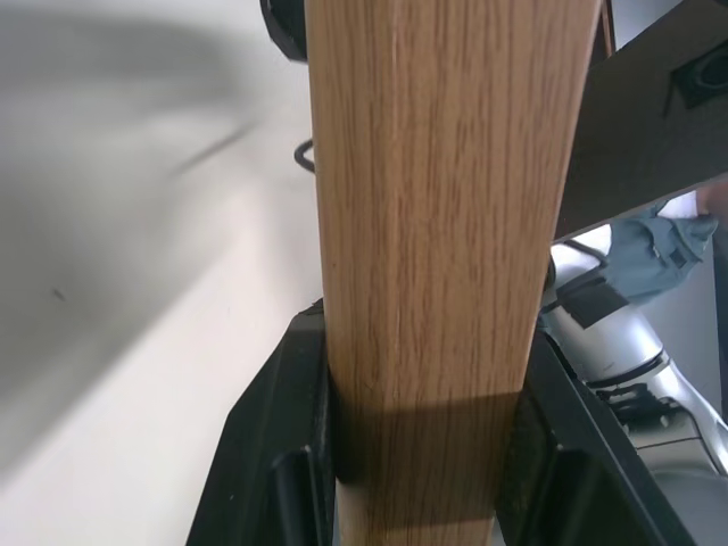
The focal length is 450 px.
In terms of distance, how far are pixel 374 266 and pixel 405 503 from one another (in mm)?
42

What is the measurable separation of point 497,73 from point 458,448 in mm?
54

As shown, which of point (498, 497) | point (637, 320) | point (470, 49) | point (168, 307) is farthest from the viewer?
point (637, 320)

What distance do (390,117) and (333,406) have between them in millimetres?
44

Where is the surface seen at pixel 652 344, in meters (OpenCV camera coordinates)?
(0.205, 0.049, 0.315)

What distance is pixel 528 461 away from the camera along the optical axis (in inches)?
2.51

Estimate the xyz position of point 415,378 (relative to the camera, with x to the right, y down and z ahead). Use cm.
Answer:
(0.7, 1.5, 6.3)

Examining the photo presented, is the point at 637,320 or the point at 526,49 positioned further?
the point at 637,320

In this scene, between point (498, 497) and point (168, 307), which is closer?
point (498, 497)

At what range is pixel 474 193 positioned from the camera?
56 mm

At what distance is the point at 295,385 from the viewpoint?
0.07 meters

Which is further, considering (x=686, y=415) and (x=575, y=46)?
(x=686, y=415)

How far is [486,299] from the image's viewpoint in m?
0.06

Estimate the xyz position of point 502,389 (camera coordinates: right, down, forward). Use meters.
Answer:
(0.020, 0.017, 0.066)

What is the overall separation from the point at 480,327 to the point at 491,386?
0.034 ft

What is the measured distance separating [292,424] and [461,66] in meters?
0.05

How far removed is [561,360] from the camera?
0.08 m

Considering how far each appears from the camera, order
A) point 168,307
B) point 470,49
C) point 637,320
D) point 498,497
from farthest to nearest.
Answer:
1. point 637,320
2. point 168,307
3. point 498,497
4. point 470,49

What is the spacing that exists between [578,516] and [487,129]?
5.3cm

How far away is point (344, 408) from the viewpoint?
6.8 cm

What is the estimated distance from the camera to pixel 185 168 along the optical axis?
250mm

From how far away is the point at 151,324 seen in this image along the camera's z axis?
8.06 inches

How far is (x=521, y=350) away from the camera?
6.4 centimetres
